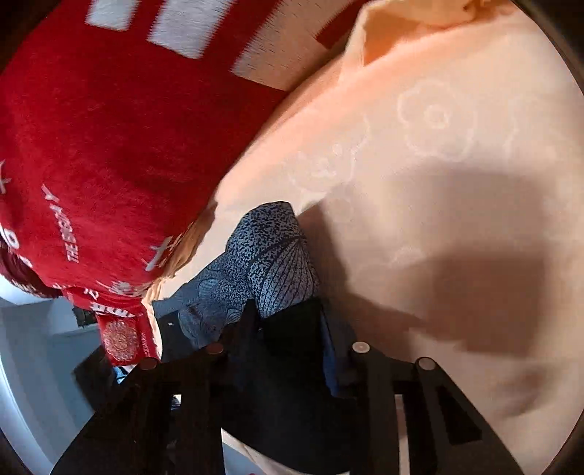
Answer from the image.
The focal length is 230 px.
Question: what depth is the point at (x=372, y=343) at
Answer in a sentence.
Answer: Its depth is about 4.4in.

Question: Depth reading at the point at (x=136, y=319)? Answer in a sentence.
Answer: That's 47.4in.

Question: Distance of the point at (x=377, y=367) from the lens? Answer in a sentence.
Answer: The camera is 2.5in from the point at (x=377, y=367).

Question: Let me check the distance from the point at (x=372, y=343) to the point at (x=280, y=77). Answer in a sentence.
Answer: That's roughly 6.4in.

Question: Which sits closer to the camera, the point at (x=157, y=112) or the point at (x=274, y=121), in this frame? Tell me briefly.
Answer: the point at (x=157, y=112)

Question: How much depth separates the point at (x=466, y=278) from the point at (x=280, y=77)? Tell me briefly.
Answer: Around 1.2in deeper.

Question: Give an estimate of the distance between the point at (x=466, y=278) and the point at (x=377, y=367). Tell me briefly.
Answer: 2.2in

